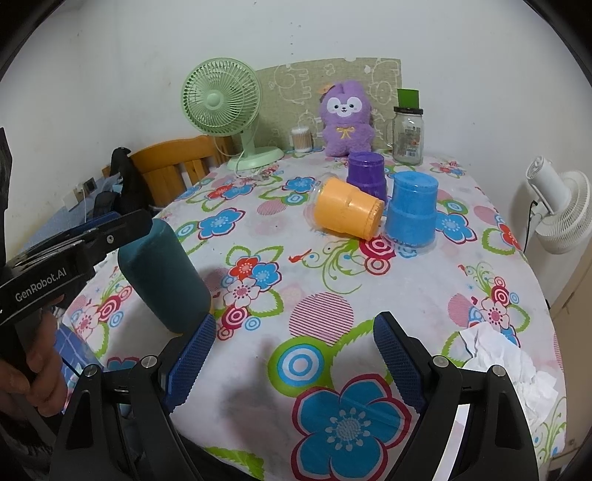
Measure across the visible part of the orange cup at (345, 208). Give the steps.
Physical size: about 6.0 cm
Opposite edges: (338, 232), (353, 185)
Size in the image = sqrt((353 - 338)^2 + (232 - 185)^2) = 49 px
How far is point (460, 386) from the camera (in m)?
0.05
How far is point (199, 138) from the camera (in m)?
0.70
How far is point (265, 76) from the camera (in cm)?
54.1
